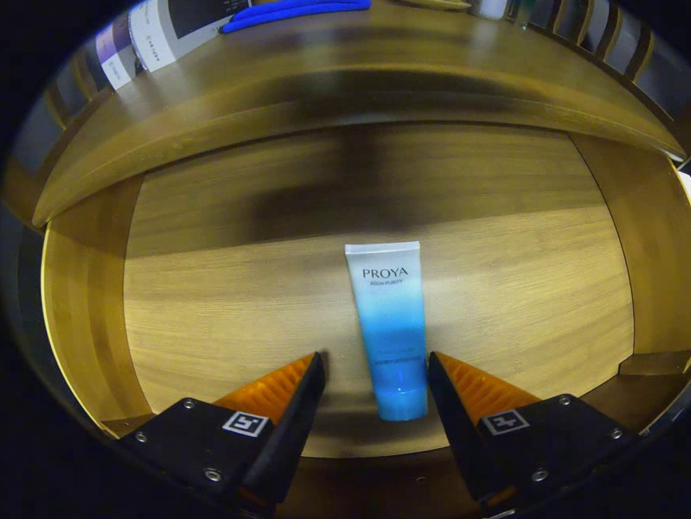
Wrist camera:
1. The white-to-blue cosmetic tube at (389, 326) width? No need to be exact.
37 millimeters.
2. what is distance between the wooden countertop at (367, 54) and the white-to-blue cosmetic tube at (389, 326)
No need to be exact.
155 millimeters.
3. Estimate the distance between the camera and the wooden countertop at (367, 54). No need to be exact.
80 millimeters.
